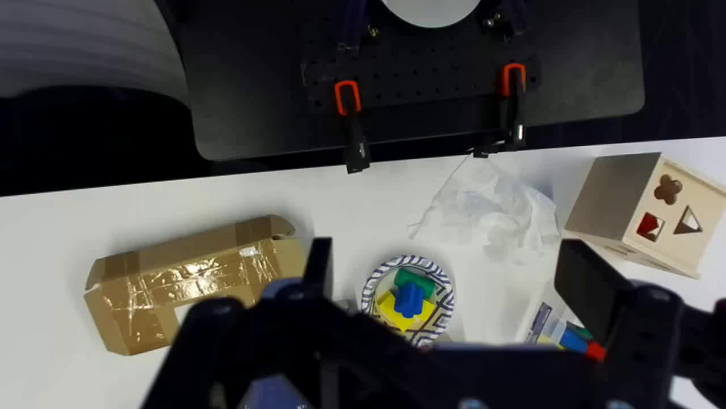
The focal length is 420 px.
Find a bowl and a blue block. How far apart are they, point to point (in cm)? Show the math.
Bowl: pixel (444, 296), depth ≈ 68.8 cm
Blue block: pixel (408, 300), depth ≈ 65.5 cm
Difference across the image ≈ 6.2 cm
Depth difference = 68.8 - 65.5 = 3.3 cm
Total distance = sqrt(difference across the image^2 + depth difference^2) = sqrt(6.2^2 + 3.3^2) = 7.0 cm
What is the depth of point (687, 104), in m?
1.63
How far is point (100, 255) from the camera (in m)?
0.65
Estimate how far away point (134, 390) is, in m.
0.68
